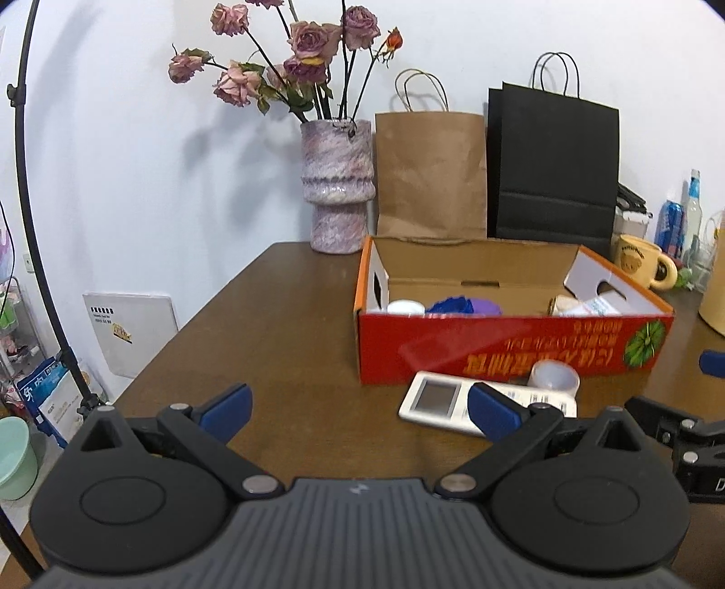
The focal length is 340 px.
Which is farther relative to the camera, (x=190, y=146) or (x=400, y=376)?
(x=190, y=146)

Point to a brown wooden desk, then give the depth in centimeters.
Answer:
(282, 325), 37.5 centimeters

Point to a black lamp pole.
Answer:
[27,190]

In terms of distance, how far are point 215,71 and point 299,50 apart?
34.4 centimetres

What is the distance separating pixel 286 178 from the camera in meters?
0.664

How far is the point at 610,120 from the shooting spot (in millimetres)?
426

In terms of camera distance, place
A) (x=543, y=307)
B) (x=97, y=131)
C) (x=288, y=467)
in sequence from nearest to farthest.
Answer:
1. (x=288, y=467)
2. (x=543, y=307)
3. (x=97, y=131)

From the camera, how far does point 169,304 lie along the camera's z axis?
0.823 metres

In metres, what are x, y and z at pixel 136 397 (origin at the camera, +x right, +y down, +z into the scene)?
(-0.207, 0.087, 0.253)

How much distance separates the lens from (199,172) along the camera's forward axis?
2.202 feet

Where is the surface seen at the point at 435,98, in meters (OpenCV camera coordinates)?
(0.145, -0.396, 0.559)

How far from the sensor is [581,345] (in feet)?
0.817

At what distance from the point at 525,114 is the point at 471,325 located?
0.447 meters

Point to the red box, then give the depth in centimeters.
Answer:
[511, 348], 25.3 centimeters

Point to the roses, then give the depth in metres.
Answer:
(311, 41), 0.361 metres

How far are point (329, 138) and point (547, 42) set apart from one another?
51.4 centimetres

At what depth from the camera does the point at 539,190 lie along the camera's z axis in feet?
1.671

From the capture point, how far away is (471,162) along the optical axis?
550mm

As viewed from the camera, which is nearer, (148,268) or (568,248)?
(568,248)

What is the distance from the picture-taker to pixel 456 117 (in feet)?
1.724

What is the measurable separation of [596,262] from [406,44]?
522 millimetres

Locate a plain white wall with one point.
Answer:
[136,159]
